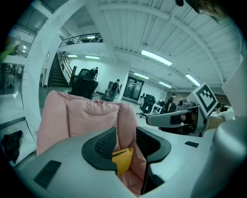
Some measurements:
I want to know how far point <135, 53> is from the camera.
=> about 2.32 m
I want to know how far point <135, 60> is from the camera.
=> about 3.04 m
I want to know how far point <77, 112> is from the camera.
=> about 0.27 m
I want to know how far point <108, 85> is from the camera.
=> about 3.59 m
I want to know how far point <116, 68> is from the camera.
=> about 3.48 m
